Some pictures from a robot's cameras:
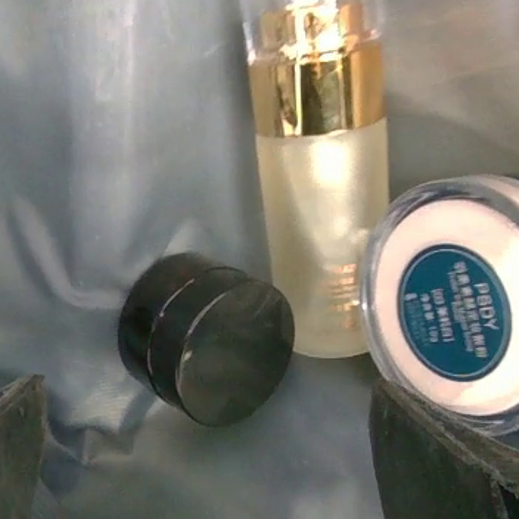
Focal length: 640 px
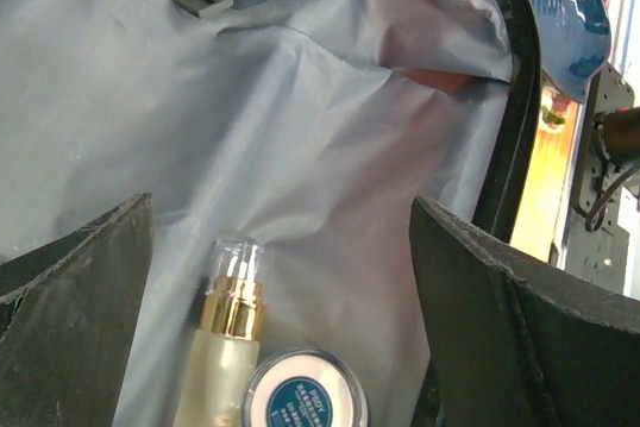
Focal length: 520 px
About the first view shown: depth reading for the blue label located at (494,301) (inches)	5.9
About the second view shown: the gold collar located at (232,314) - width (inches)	1.3
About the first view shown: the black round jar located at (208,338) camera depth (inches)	6.9
